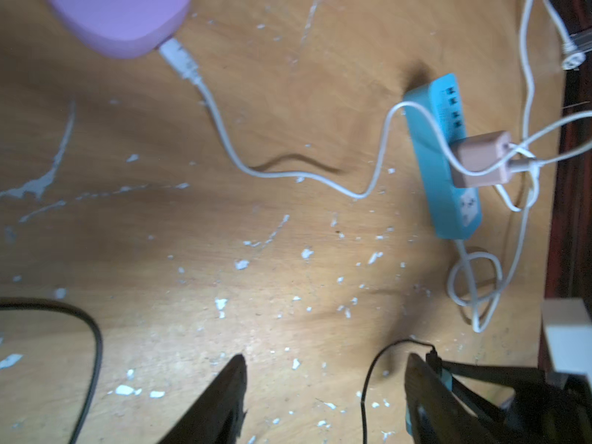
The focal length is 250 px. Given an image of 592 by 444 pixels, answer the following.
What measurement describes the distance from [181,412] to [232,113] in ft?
0.56

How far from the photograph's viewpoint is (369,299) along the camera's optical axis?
226 millimetres

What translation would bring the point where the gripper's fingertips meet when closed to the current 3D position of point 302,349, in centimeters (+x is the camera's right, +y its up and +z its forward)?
(-0.4, -4.1, 9.8)

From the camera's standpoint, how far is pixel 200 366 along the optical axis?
15.6 cm

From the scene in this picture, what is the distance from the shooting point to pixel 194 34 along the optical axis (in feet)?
0.49

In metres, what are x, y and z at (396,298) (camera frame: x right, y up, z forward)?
(0.105, -0.074, 0.246)

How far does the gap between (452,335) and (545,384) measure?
0.15m

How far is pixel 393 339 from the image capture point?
0.25 m

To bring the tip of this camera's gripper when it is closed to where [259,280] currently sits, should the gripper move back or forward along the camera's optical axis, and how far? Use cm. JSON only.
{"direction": "forward", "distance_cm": 7.8}

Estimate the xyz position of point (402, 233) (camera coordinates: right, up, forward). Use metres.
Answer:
(0.110, -0.012, 0.246)

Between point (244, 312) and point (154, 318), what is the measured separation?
0.05 meters

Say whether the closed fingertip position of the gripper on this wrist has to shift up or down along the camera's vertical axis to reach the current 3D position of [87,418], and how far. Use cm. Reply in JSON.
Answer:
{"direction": "down", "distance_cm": 3.8}

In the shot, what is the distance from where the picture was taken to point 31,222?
0.395ft

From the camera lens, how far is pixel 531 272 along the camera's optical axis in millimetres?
456

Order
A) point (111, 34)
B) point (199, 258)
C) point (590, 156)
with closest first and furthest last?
point (111, 34) → point (199, 258) → point (590, 156)

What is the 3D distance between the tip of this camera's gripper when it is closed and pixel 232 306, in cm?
8.6

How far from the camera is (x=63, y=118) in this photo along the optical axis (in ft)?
0.41

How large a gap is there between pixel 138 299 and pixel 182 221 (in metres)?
0.04

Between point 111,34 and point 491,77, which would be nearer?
point 111,34

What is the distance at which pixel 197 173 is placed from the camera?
0.496 ft

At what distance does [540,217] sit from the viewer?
466 mm

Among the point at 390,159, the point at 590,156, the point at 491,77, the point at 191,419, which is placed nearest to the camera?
the point at 191,419

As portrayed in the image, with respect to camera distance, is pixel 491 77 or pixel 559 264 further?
pixel 559 264

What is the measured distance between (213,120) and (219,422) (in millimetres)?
140

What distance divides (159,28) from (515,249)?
1.800 ft

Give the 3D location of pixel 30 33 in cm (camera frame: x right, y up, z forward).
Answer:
(-11.1, 7.5, 11.9)

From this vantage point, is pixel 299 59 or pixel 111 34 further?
pixel 299 59
